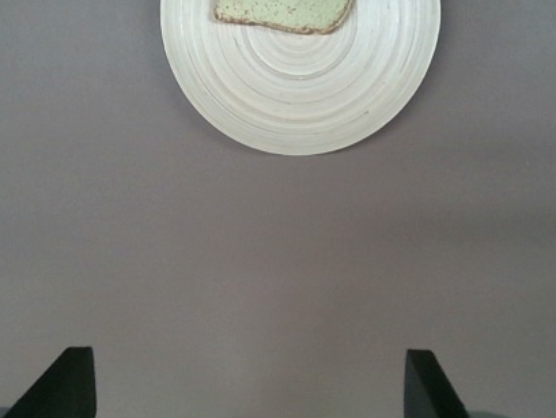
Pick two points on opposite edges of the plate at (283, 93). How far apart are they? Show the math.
Actual size ≈ 30.1 cm
Opposite edges: (161, 8), (439, 8)
Size in pixels = 439 - 161 = 278 px
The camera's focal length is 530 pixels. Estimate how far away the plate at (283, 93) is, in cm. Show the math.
Depth = focal length × actual size / size in pixels = 530 × 30.1 / 278 = 57.4 cm
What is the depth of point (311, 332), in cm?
68.0
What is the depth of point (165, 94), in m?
0.633
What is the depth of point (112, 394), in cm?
71.9
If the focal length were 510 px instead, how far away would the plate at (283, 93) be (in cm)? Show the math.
Depth = focal length × actual size / size in pixels = 510 × 30.1 / 278 = 55.2 cm
